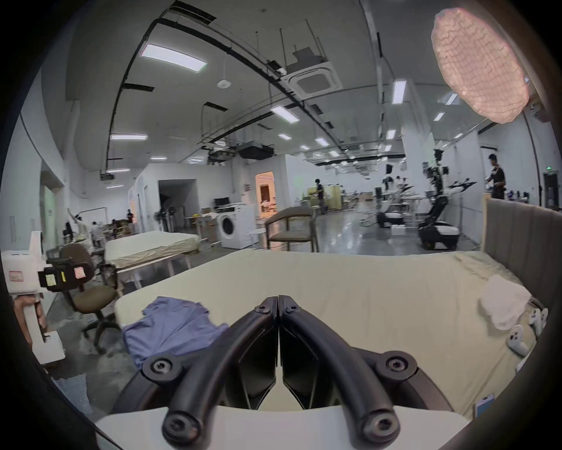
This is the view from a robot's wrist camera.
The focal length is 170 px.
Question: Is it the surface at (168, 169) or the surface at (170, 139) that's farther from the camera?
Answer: The surface at (170, 139).

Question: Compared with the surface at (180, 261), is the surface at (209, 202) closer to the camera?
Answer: No.

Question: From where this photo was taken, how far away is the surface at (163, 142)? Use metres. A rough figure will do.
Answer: About 6.9 m.

